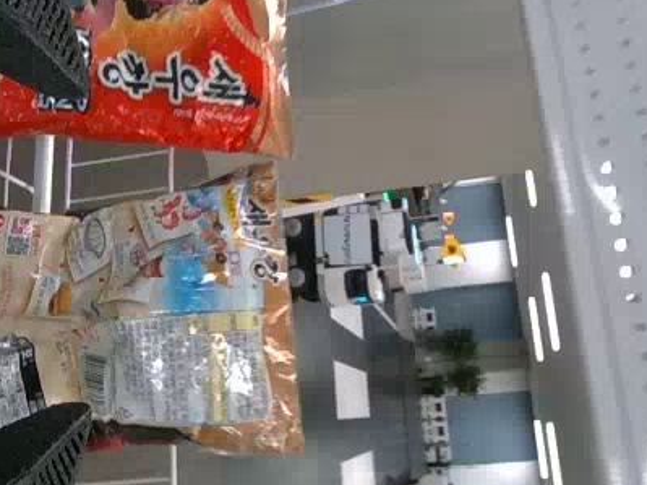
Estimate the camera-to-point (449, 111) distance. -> Somewhere near 1671mm.
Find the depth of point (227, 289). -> About 356mm from the camera.
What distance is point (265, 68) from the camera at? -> Maybe 422mm.
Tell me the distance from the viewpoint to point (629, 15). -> Looks like 395mm.
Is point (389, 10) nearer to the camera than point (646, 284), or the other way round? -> The closer one is point (646, 284).
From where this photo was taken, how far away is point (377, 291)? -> Roughly 4446mm from the viewpoint.
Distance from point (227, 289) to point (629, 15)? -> It comes to 300mm.
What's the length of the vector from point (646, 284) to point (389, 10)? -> It comes to 1372mm.
